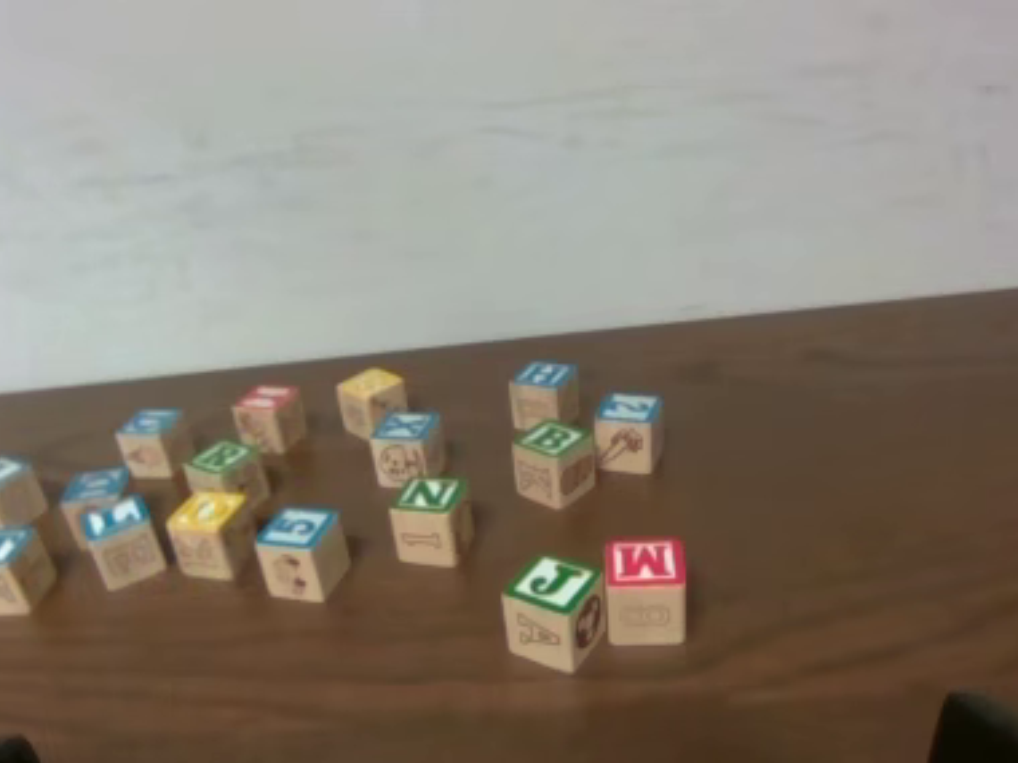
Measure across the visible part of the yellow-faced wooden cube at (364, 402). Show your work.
Real size ≈ 4.0 cm
Opposite edges: (344, 418), (397, 377)
Size in pixels = √((397 - 344)² + (418 - 377)²) = 67 px
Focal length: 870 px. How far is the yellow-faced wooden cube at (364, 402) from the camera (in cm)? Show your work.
Distance from the camera = focal length · real size / size in pixels = 870 · 4.0 / 67 = 51.9 cm
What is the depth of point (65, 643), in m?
0.392
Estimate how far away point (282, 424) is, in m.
0.511
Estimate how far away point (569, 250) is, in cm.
58.1
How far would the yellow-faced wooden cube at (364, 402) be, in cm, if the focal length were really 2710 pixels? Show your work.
Distance from the camera = focal length · real size / size in pixels = 2710 · 4.0 / 67 = 161.8 cm
